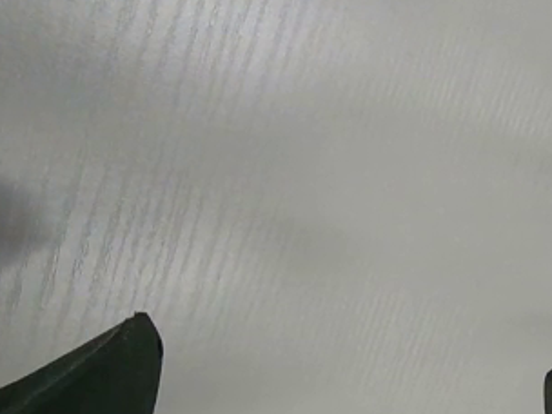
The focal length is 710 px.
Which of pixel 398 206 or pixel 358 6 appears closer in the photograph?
pixel 358 6

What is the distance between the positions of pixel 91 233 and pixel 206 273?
3.5 cm

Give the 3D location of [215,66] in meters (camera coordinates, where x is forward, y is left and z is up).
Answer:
(0.180, 0.014, 0.033)

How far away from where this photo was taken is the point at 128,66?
16.8 centimetres

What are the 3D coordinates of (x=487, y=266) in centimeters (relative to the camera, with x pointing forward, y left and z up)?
(27.8, -8.5, -2.3)

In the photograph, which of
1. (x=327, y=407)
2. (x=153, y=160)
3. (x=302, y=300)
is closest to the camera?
(x=153, y=160)

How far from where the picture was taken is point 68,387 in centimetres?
10.9

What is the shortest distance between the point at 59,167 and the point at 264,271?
0.222 ft

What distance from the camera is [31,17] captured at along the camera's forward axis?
15.4 cm

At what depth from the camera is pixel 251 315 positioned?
0.695 feet

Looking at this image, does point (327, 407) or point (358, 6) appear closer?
point (358, 6)

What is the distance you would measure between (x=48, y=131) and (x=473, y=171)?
0.488ft

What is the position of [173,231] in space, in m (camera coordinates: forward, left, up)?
(0.188, 0.026, -0.007)

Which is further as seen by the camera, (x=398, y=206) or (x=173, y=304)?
(x=398, y=206)

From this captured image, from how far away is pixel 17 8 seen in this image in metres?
0.152

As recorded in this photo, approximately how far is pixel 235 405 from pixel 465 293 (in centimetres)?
10.8

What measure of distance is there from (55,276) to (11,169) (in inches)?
1.08

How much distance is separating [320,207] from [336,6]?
57mm

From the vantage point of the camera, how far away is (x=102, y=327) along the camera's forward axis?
0.184 m

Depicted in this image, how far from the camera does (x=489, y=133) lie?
0.823 feet

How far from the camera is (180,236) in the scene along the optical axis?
190 mm

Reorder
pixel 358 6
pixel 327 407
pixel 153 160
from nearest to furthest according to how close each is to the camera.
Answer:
pixel 153 160 < pixel 358 6 < pixel 327 407

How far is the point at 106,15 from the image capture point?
6.38 inches
